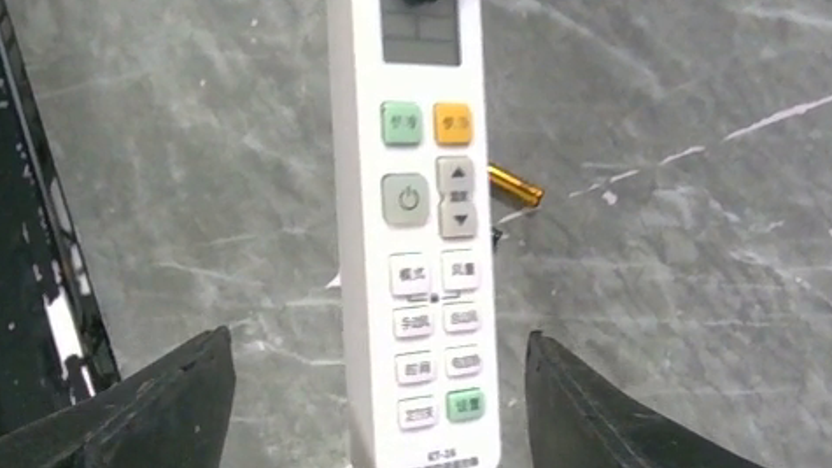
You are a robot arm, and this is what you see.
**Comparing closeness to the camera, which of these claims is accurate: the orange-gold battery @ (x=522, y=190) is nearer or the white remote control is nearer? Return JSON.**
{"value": "the white remote control is nearer"}

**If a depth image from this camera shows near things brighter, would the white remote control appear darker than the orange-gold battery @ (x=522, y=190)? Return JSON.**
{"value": "no"}

